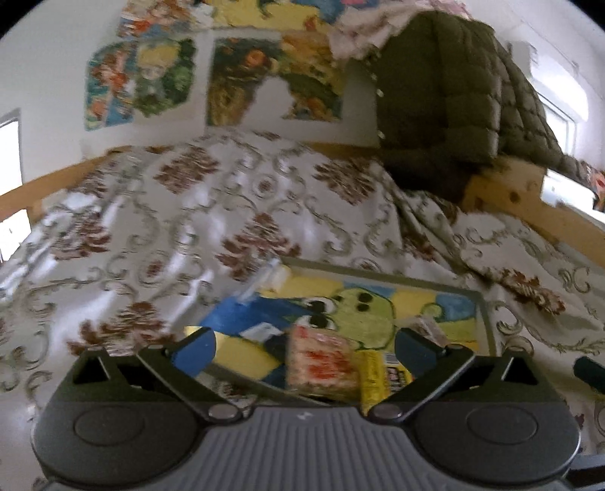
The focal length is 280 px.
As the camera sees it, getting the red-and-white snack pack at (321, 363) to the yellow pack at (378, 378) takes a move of 53 millimetres right, 9 millimetres down and 24 millimetres back.
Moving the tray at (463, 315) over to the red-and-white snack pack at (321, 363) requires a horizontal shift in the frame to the left.
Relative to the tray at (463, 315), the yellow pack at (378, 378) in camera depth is closer.
